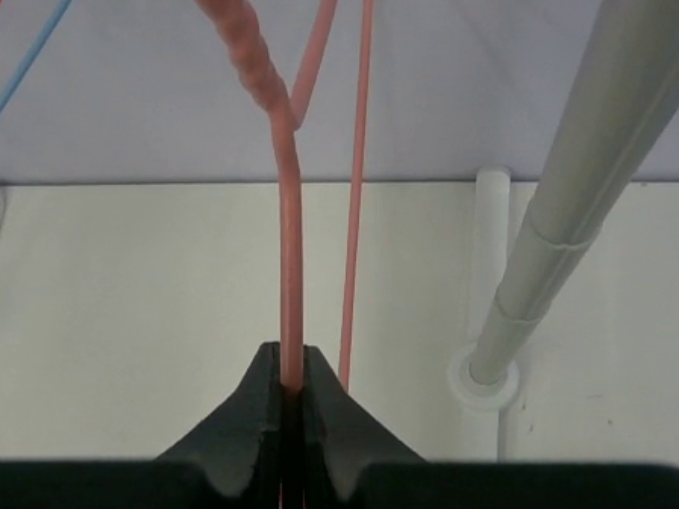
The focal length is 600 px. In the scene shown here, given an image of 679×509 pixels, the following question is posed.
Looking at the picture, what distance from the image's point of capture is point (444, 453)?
48.7 centimetres

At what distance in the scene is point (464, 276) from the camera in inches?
21.19

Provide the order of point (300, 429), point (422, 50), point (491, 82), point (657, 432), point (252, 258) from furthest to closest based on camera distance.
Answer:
point (252, 258) → point (657, 432) → point (491, 82) → point (422, 50) → point (300, 429)

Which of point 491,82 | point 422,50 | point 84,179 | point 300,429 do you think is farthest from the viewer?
point 84,179

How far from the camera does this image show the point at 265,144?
530 mm

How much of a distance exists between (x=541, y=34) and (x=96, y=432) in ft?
1.591

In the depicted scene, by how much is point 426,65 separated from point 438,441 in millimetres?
294

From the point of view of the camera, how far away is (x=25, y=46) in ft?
1.358

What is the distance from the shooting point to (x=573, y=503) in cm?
3.3

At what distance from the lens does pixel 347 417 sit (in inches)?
3.75

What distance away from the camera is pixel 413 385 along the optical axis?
0.510m

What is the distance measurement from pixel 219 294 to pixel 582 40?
1.191 ft

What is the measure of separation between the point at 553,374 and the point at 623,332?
6.8 cm

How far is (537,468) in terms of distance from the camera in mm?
35

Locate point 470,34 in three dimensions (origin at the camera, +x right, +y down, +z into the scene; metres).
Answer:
(0.082, -0.139, 0.387)

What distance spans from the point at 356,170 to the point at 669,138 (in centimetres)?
25.5

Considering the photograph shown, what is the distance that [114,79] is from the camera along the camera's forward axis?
44.8 centimetres

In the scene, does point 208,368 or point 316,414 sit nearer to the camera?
point 316,414

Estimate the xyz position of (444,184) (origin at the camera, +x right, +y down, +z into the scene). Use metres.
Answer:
(0.098, -0.066, 0.572)

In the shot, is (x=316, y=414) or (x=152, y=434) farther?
(x=152, y=434)

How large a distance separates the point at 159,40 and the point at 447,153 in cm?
25.7

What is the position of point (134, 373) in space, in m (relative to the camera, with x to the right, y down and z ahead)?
(-0.194, 0.112, 0.543)

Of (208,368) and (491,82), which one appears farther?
(208,368)
